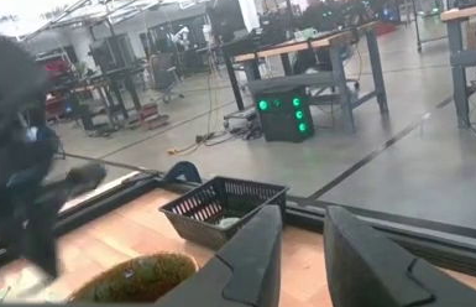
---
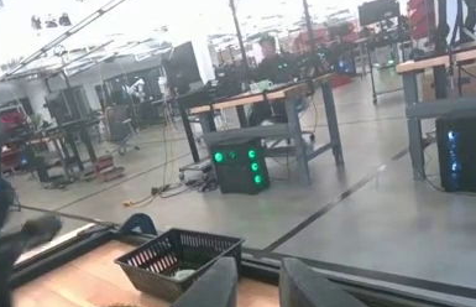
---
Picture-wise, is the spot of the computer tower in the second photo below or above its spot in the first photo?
below
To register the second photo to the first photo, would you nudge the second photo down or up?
up
